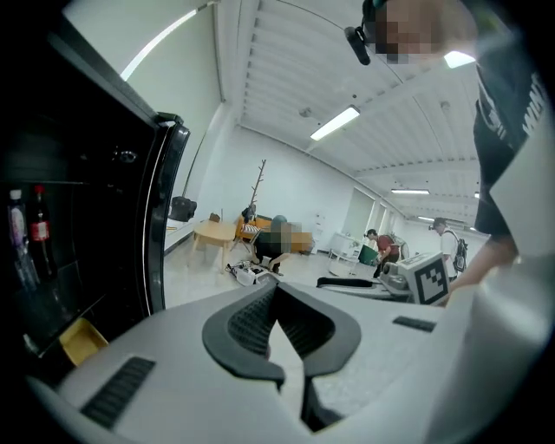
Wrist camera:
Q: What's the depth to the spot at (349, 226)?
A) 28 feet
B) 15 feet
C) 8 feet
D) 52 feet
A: B
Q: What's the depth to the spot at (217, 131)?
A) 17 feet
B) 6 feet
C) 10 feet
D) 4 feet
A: B
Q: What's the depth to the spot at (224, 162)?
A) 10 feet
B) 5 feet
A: A
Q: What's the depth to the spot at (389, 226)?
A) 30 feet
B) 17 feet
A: B
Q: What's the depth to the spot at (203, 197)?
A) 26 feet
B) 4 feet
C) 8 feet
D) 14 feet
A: C
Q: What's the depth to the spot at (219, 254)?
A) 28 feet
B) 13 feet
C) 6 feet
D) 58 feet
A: C
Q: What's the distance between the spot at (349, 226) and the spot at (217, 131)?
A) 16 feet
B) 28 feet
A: A
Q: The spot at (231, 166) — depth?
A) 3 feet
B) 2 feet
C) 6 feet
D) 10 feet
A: D
